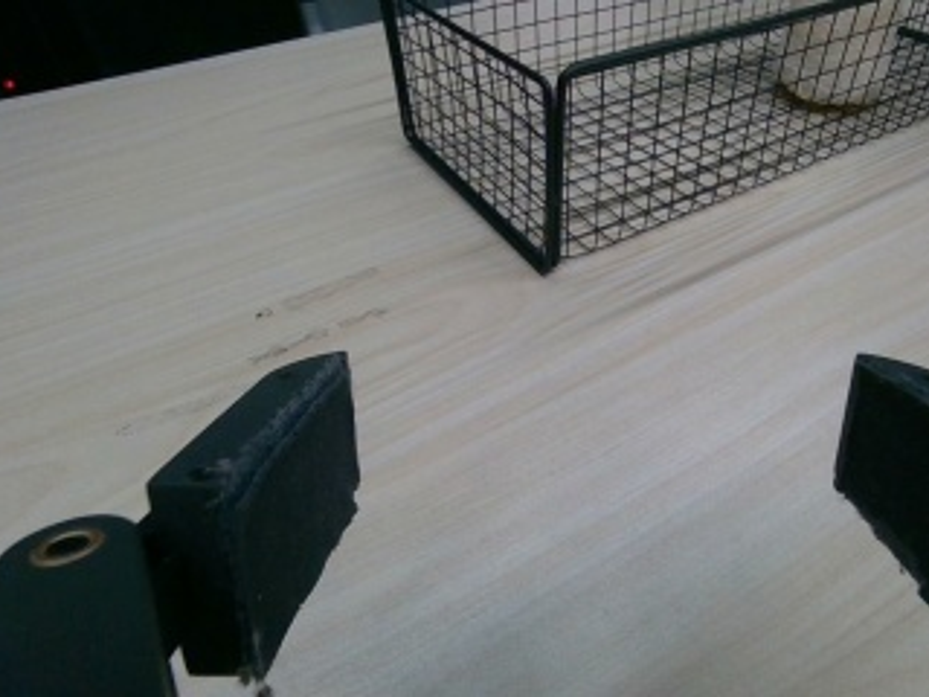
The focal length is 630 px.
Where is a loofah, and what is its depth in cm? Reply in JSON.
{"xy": [840, 53], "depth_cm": 34.5}
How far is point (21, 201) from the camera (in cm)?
32.4
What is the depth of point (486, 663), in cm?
15.5
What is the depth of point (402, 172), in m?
0.331
